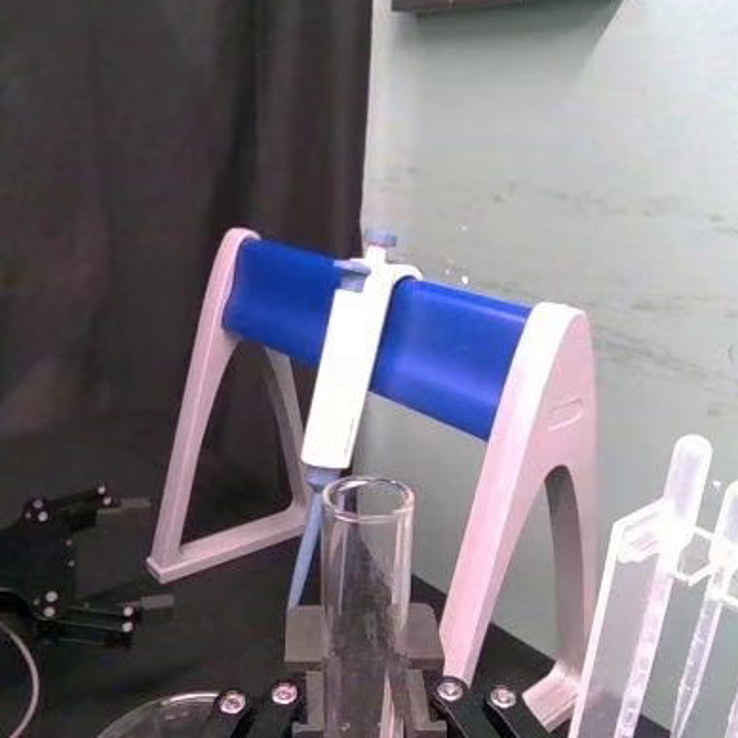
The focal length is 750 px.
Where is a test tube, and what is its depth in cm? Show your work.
Pixel: (352, 719)
Endpoints: (326, 629), (404, 629)
Apparent size = 404 - 326 = 78 px
Actual size ~ 1.5 cm
Distance = focal length * actual size / apparent size = 750 * 1.5 / 78 = 14.4 cm
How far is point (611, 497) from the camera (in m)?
0.796
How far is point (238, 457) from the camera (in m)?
1.039
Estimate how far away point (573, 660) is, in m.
0.477
